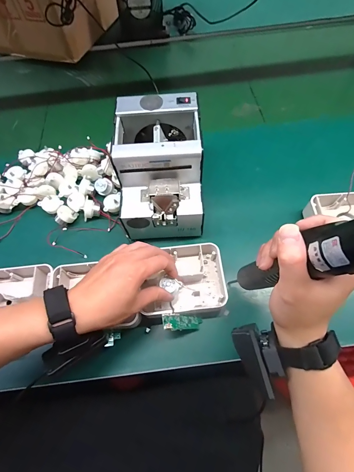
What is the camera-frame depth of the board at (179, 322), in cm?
37.0
